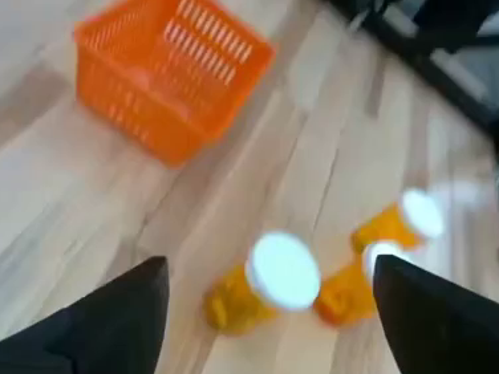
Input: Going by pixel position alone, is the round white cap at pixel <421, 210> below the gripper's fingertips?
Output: Nope.
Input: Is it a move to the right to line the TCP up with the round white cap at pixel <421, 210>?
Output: Yep.
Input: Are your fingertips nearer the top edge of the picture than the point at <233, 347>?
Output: Yep.
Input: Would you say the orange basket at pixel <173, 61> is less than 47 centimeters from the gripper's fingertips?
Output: Yep.
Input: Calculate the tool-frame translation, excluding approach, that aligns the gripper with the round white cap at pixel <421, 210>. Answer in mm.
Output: 139 millimeters right, then 71 millimeters down.
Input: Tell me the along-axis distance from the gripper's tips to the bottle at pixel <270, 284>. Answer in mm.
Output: 102 millimeters.
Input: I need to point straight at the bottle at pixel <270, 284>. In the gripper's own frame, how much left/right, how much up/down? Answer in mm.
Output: 7 millimeters right, then 64 millimeters down.
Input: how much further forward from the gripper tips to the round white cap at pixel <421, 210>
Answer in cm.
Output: 22.8 centimeters.
